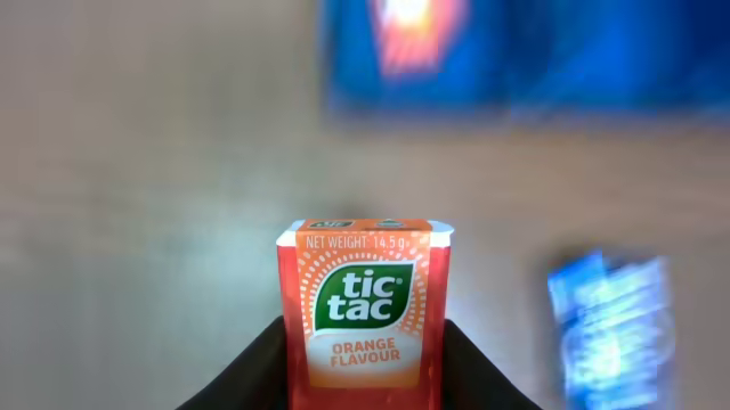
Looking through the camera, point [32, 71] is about 0.197m away.
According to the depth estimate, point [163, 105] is 0.200m from the camera.
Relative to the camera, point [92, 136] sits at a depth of 0.195m.
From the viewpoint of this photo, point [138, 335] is 0.185m away.
